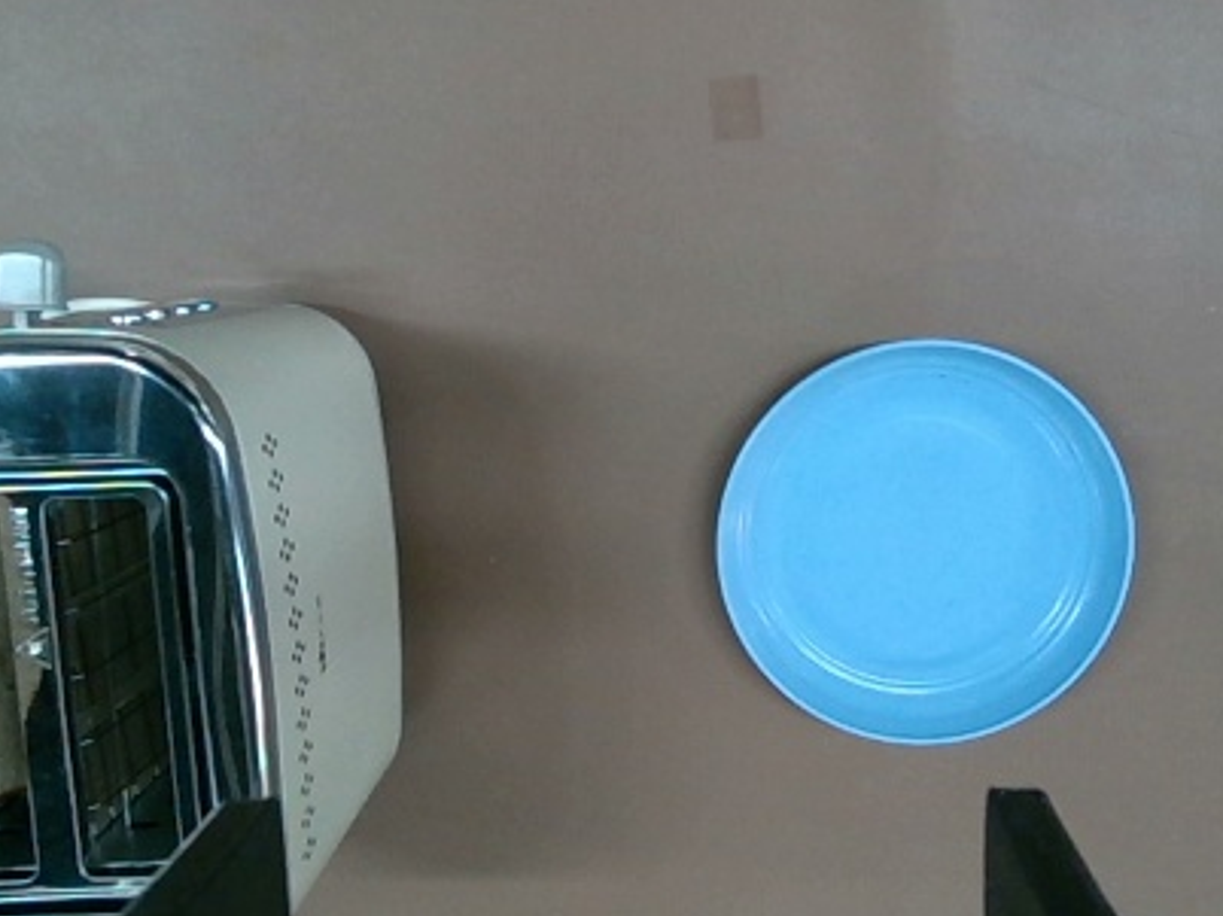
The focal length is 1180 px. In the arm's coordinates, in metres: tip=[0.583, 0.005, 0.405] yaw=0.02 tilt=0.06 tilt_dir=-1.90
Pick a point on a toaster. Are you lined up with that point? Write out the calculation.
Toaster: at (177, 470)
Where the gripper would land: (715, 376)
Offset right in the picture ~ -0.177 m
Offset up in the picture ~ -0.001 m
Picture right, in the arm's axes = (cos(yaw), sin(yaw)) = (cos(0.02), sin(0.02)) = (1.000, 0.020)
Picture up, in the arm's axes = (-sin(yaw), cos(yaw)) = (-0.020, 1.000)
Move = offset right * picture right + offset up * picture up = -0.177 * (1.000, 0.020) + (-0.001) * (-0.020, 1.000) = (-0.177, -0.005) m
Goal = tip + move = (0.583, 0.005) + (-0.177, -0.005) = (0.406, 0.000) m
Length of the move = sqrt((-0.177)**2 + (-0.005)**2) = 0.177 m
Lined up (within 0.02 m)? 0.177 >= 0.02, so no
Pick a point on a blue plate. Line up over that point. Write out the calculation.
Blue plate: at (929, 509)
Where the gripper would land: (715, 376)
Offset right in the picture ~ 0.103 m
Offset up in the picture ~ -0.067 m
Picture right, in the arm's axes = (cos(yaw), sin(yaw)) = (cos(0.02), sin(0.02)) = (1.000, 0.020)
Picture up, in the arm's axes = (-sin(yaw), cos(yaw)) = (-0.020, 1.000)
Move = offset right * picture right + offset up * picture up = 0.103 * (1.000, 0.020) + (-0.067) * (-0.020, 1.000) = (0.104, -0.065) m
Goal = tip + move = (0.583, 0.005) + (0.104, -0.065) = (0.687, -0.060) m
Length of the move = sqrt(0.104**2 + (-0.065)**2) = 0.123 m
Lined up before moving (within 0.02 m)? 0.123 >= 0.02, so no
